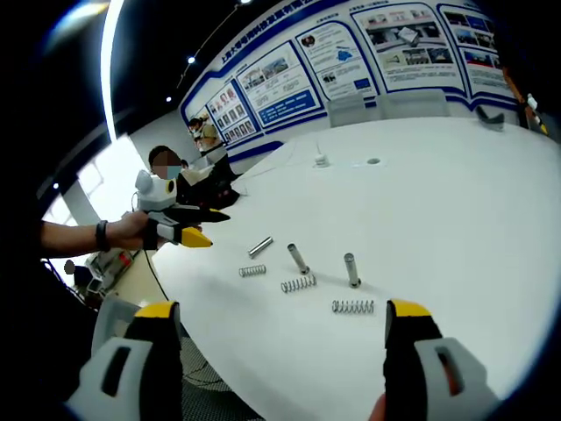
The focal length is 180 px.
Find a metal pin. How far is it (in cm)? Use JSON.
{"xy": [294, 253], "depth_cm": 25.5}
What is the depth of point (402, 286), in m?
0.185
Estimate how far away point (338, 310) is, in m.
0.201
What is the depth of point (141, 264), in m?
2.691
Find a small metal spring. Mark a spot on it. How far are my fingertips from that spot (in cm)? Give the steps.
Where the fingertips would meet: at (289, 301), depth ≈ 12.5 cm
Small metal spring: at (302, 282), depth ≈ 26.4 cm
Ahead = object depth - fingertip depth = 26.4 - 12.5 = 13.9 cm
Right of the fingertips ≈ 2.4 cm
Down from the fingertips ≈ 3.6 cm
Straight-line distance = sqrt(ahead^2 + right^2 + down^2) = sqrt(13.9^2 + 2.4^2 + 3.6^2) = 14.6 cm
